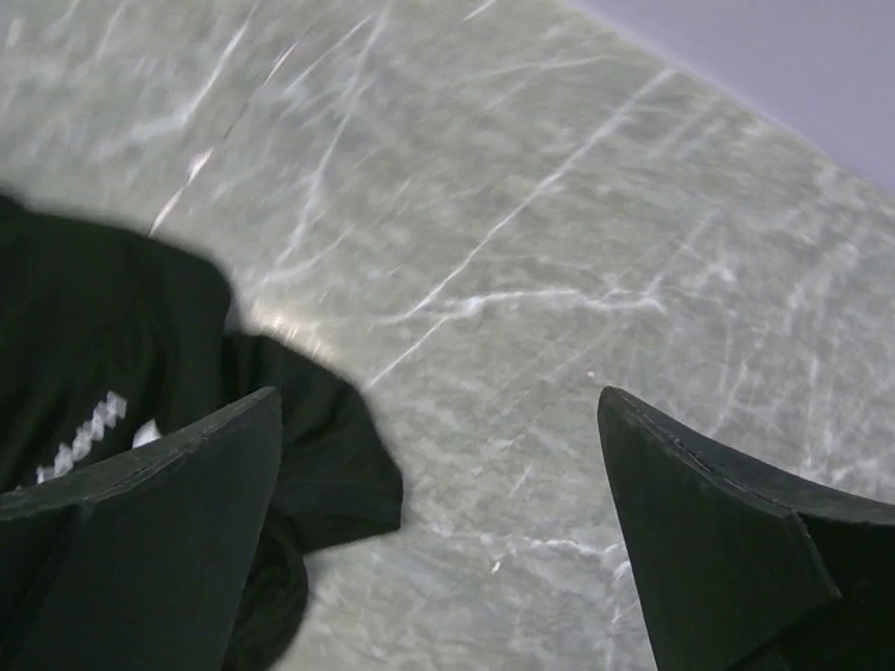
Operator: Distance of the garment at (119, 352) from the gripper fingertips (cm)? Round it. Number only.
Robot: 28
